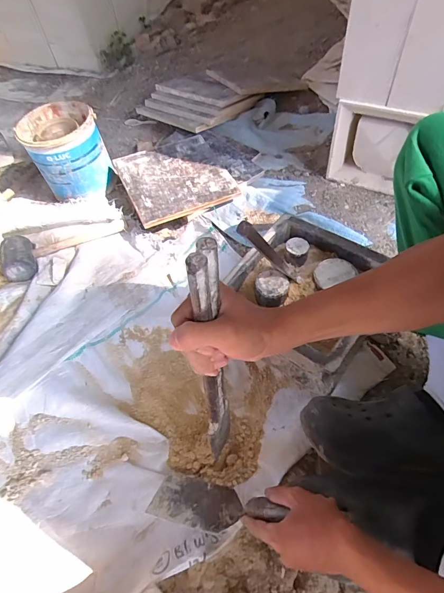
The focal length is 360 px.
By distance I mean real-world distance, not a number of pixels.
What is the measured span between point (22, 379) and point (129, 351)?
19.1cm

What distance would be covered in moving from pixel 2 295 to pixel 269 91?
3.074 feet

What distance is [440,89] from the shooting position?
2.047ft

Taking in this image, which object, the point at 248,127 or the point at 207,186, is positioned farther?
the point at 248,127

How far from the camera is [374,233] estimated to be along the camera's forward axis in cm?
79.2

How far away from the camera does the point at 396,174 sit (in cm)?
53.8

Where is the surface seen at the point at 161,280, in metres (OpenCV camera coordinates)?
(-0.131, -0.035, 0.771)

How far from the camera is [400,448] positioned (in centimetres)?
46.3

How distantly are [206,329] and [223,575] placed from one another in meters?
0.398

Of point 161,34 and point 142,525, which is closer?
point 142,525

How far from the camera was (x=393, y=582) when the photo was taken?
0.295 m

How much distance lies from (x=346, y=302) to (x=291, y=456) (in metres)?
0.314

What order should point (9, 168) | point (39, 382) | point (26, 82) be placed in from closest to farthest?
1. point (39, 382)
2. point (9, 168)
3. point (26, 82)

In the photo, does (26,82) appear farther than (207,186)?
Yes

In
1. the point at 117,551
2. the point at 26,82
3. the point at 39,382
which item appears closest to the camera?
the point at 117,551

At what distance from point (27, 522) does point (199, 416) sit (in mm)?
293

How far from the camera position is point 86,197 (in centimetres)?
86.7

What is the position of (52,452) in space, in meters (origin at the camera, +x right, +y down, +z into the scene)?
(-0.282, 0.258, 0.604)

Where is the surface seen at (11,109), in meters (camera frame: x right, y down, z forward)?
(-0.704, -0.627, 1.183)

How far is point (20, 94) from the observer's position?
122.3cm

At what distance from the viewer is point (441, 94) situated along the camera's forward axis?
24.84 inches

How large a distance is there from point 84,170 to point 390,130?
693mm

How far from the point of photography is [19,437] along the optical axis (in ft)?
2.038
